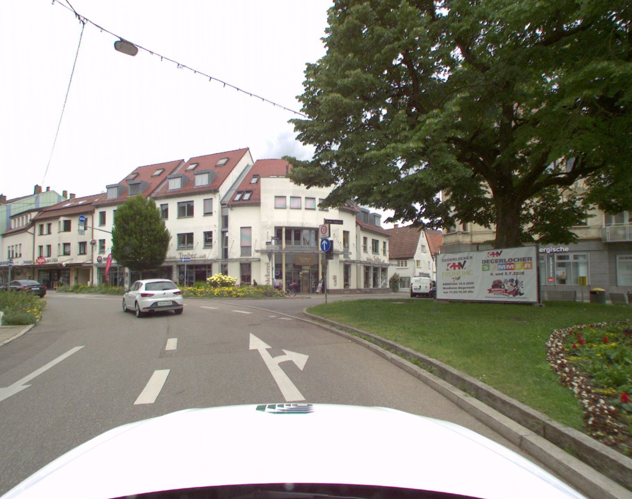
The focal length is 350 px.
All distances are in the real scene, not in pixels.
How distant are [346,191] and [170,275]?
33874 millimetres

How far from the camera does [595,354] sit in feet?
16.1

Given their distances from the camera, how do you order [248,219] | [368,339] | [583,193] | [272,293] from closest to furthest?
[368,339] → [583,193] → [272,293] → [248,219]

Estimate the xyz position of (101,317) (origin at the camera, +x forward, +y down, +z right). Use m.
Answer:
(12.89, 2.68, -8.60)

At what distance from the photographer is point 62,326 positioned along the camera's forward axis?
10885 millimetres

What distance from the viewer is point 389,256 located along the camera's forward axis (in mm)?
51899

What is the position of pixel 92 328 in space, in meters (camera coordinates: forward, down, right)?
(10.15, 2.46, -7.11)

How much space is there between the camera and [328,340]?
7.78 metres

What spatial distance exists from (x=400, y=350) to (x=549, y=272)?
24.4 meters

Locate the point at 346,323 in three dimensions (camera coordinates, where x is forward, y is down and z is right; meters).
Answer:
(9.11, 1.92, 0.74)

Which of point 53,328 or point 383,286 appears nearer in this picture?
point 53,328

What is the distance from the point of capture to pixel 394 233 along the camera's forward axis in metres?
55.1

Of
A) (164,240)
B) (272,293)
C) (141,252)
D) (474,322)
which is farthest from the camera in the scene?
(164,240)

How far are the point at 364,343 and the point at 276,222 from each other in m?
25.9

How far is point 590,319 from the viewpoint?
886 centimetres

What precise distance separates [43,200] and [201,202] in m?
37.2

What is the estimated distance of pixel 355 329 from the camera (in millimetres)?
8077

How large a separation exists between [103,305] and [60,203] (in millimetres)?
37957

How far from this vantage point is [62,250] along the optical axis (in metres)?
39.8

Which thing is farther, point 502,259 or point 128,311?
point 128,311

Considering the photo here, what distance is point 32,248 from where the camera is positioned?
42.3 m

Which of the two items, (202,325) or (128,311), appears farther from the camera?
(128,311)

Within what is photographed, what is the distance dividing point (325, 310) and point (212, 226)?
24.2 meters
